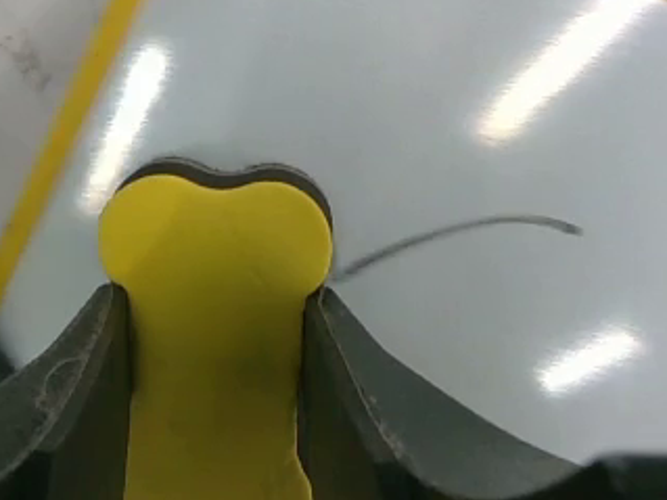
**Estimate depth: the eraser at (208, 293). (Use "null" if it's out of view.)**
13.7 centimetres

**What is the depth value of the spot at pixel (471, 116)?**
14.5 centimetres

